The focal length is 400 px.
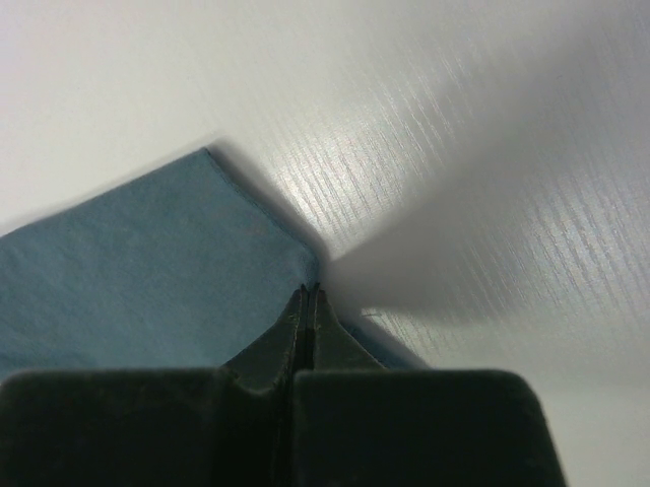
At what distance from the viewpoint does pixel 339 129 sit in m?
0.12

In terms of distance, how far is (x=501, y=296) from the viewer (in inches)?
4.91

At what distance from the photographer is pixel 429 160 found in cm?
11.6

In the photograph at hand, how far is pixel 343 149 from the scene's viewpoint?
0.12 m

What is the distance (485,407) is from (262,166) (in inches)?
4.56

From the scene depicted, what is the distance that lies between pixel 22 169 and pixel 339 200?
0.15m

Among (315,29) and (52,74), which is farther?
(52,74)

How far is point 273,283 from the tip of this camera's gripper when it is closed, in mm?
16

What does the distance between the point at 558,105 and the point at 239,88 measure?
0.301 feet

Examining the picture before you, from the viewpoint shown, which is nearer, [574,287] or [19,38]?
[574,287]

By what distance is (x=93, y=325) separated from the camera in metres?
0.20

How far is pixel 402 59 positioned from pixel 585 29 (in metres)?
0.04

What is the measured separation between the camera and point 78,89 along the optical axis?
14.9 centimetres

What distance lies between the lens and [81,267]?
0.593 feet

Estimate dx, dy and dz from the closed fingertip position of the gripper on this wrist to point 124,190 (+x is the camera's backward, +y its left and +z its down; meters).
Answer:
(-0.008, 0.075, -0.042)

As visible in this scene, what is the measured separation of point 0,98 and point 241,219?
4.67 inches

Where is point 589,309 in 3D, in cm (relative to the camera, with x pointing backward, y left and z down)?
(-11.7, -7.8, 1.9)

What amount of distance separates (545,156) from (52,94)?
0.578 feet

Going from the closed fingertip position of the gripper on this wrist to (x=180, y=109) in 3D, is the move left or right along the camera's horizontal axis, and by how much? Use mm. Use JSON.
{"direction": "left", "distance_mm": 45}

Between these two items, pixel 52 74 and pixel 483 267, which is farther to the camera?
pixel 52 74

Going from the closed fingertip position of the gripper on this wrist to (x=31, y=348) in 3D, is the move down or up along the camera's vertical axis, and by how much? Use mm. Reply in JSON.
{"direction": "down", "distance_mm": 35}

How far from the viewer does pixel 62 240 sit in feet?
0.58

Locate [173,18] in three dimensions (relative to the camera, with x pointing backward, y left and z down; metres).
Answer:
(-0.125, 0.049, -0.072)

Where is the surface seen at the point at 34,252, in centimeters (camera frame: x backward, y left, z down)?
(-18.6, 13.9, 0.3)

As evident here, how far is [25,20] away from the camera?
5.69 inches
